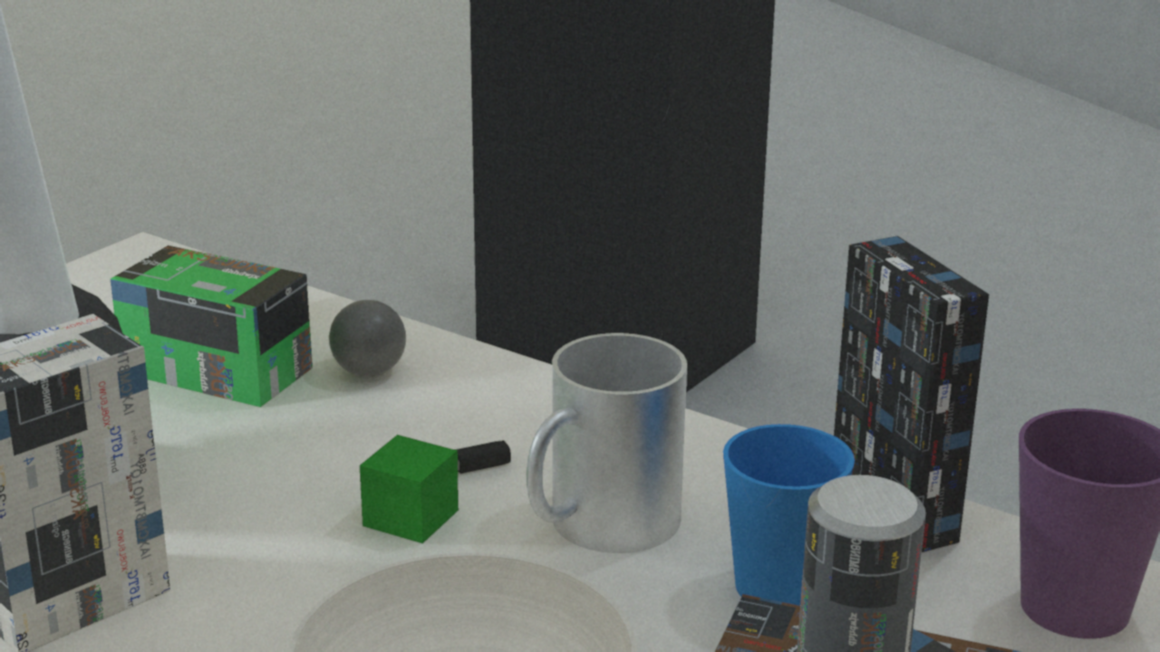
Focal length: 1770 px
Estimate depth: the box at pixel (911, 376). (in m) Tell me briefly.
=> The camera is 1.06 m from the box at pixel (911, 376).
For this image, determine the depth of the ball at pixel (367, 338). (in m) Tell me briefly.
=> Maybe 1.27 m.
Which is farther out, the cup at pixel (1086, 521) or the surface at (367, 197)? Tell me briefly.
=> The surface at (367, 197) is the farther one.
